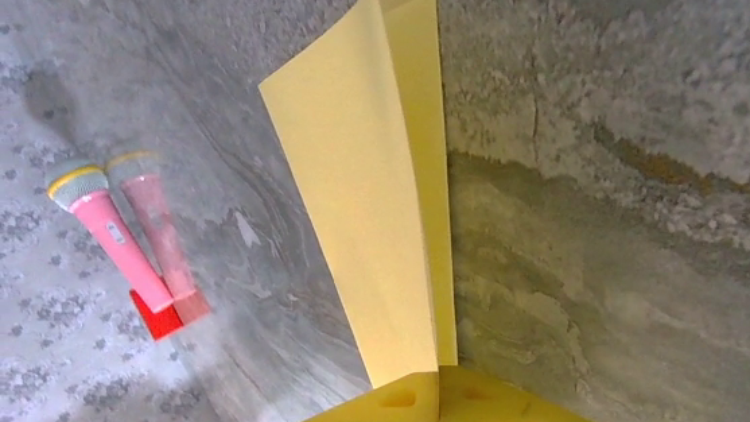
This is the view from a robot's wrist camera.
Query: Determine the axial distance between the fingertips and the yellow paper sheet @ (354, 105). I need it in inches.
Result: 1.8 inches
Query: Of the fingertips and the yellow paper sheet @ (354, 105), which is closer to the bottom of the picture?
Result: The fingertips
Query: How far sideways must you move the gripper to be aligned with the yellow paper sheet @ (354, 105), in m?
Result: Left: 0.018 meters
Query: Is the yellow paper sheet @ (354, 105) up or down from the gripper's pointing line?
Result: Up
